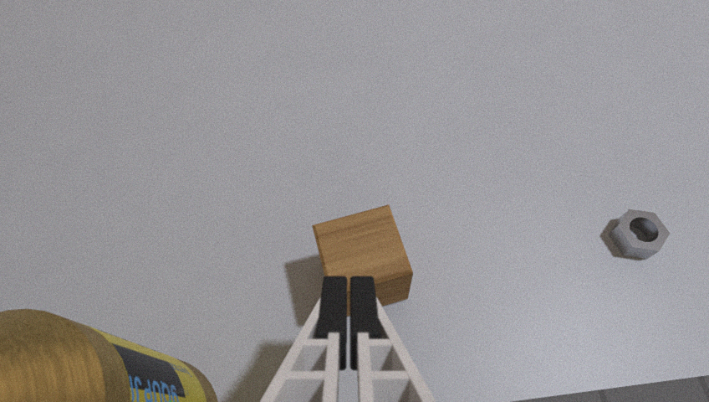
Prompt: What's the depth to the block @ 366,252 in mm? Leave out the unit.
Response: 171

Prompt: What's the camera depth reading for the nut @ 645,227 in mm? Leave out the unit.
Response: 207

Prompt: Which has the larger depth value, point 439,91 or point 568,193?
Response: point 439,91

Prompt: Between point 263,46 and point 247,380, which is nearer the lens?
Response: point 247,380

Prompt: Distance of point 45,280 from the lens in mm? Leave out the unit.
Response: 215

